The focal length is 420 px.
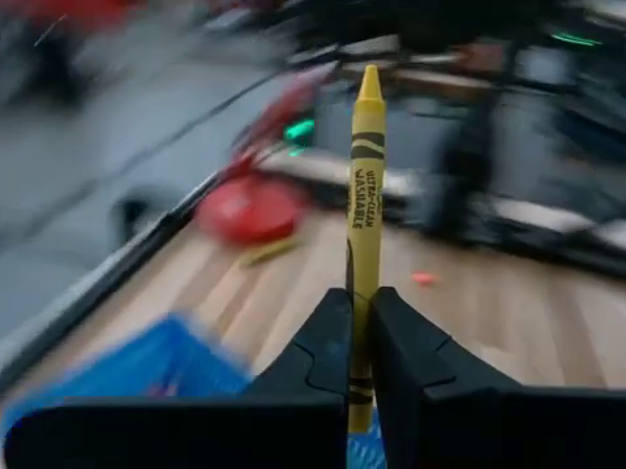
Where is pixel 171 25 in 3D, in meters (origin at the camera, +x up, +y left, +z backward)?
(2.243, 1.515, -4.529)

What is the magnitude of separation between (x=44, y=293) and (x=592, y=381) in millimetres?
1810

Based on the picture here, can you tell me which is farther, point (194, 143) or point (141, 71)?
point (141, 71)

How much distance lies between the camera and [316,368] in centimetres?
6.6

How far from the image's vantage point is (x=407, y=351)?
0.071 metres

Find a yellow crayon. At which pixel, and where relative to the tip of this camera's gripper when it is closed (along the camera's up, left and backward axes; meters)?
[363, 196], offset (0.029, -0.001, 0.009)

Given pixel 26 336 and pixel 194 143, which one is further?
pixel 194 143

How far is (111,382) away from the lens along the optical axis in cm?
35.7

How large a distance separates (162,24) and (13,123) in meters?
2.164

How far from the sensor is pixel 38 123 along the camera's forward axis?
3.021 metres

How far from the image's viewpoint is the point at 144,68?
421.7cm

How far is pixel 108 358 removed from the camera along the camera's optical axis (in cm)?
35.0

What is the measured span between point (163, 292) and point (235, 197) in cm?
19.5

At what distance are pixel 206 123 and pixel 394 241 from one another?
296.7 centimetres

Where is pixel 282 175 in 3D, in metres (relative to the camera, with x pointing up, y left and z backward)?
(0.102, 0.053, -0.732)

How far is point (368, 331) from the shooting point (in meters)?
0.091

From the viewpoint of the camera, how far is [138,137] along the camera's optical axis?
9.753 feet
